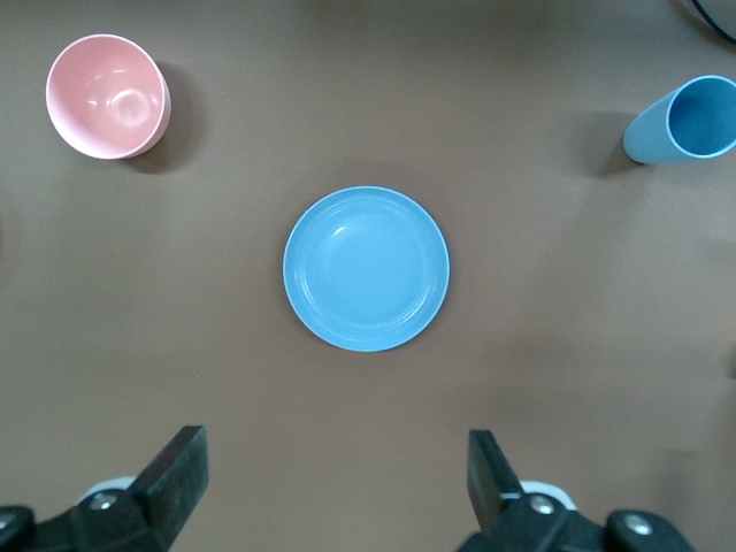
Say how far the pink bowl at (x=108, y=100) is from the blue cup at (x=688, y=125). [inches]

About 27.0 in.

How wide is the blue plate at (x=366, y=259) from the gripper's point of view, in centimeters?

About 20.2 cm.

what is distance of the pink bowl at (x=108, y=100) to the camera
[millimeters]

About 540 mm.

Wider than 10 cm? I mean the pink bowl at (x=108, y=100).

Yes.

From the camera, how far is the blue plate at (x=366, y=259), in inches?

About 21.8 in.

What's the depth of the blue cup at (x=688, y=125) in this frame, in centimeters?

About 50.4 cm.

